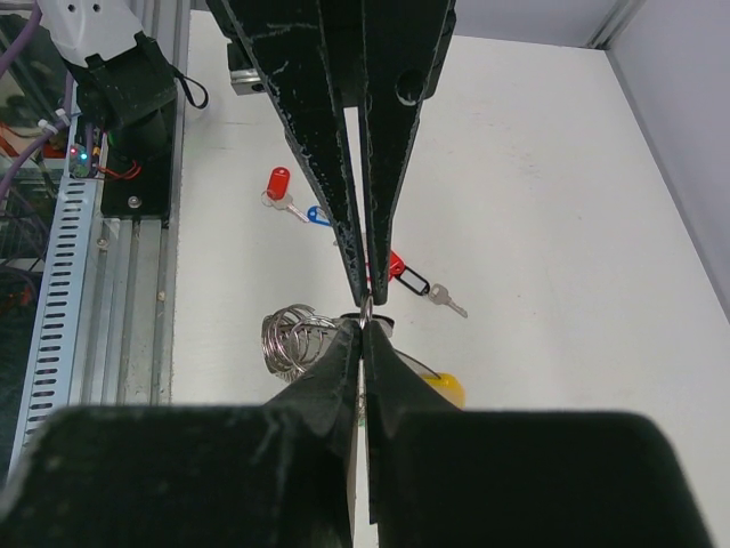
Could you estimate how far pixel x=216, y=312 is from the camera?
Close to 0.463 m.
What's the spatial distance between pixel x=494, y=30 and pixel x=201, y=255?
About 0.663 m apart.
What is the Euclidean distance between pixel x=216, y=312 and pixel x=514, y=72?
~0.600 m
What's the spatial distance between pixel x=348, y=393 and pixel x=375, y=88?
I'd say 0.077 m.
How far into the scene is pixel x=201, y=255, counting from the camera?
It's roughly 0.486 m from the lens.
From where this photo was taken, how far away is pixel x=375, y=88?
The camera is 0.115 m from pixel x=375, y=88.
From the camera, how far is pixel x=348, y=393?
Roughly 0.088 m from the viewpoint.
